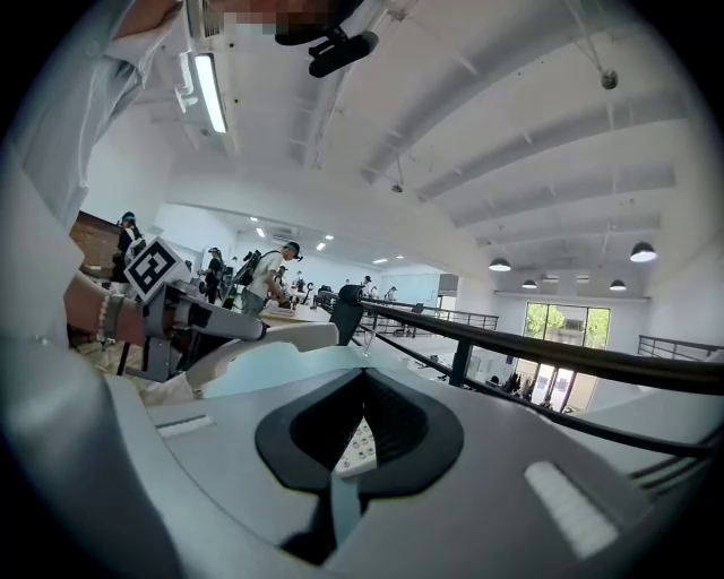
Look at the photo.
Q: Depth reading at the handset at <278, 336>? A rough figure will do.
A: 0.2 m
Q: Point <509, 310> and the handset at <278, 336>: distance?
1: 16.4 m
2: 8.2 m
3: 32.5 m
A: 2: 8.2 m
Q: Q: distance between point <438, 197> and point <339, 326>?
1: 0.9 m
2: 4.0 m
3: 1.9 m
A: 2: 4.0 m
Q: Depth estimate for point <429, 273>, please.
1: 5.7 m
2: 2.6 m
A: 1: 5.7 m
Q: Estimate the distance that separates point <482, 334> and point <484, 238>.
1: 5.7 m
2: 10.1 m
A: 1: 5.7 m
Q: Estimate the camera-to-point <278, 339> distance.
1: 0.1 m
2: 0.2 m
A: 2: 0.2 m
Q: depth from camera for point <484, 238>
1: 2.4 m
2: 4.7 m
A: 2: 4.7 m
